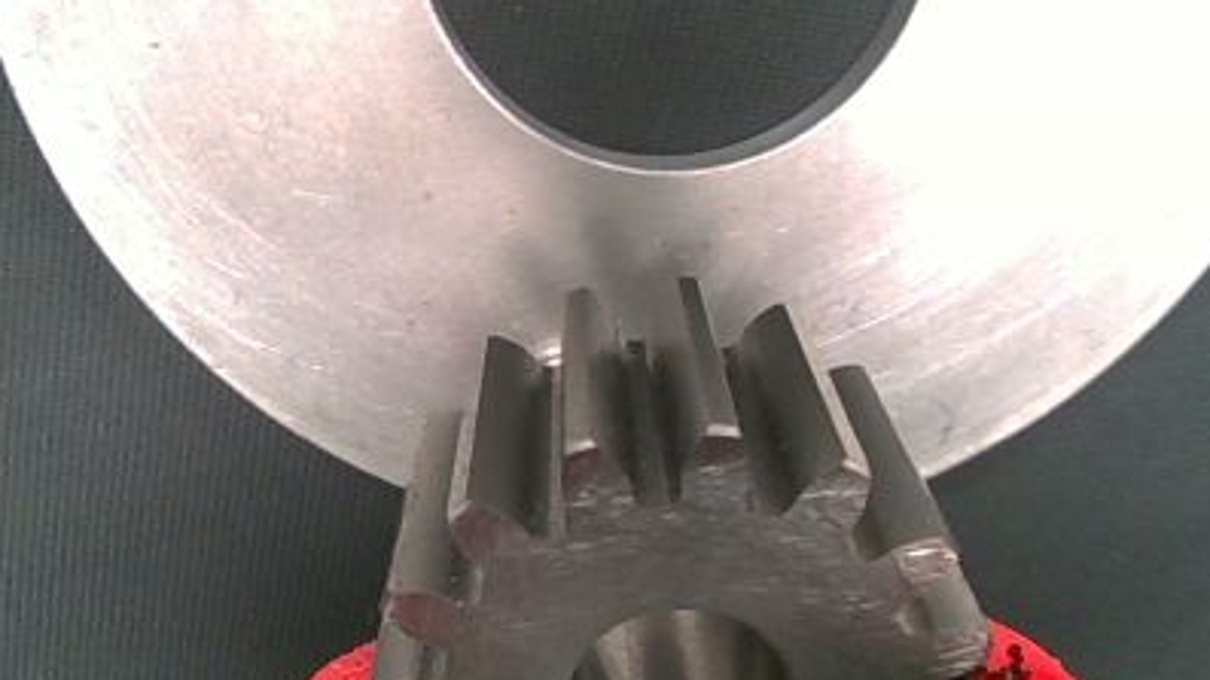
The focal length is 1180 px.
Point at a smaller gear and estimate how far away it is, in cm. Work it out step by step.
Location: (675, 474)
Edge pixels: (400, 539), (971, 668)
Span in the image = √((971 - 400)² + (668 - 539)²) = 585 px
Actual span ≈ 3.9 cm
Depth = focal length × actual span / span in the image = 1180 × 3.9 / 585 = 7.9 cm
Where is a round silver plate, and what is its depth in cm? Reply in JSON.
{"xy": [254, 102], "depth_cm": 11.6}
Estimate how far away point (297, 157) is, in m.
0.12
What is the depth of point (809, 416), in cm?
7.9
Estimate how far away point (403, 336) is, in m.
0.12
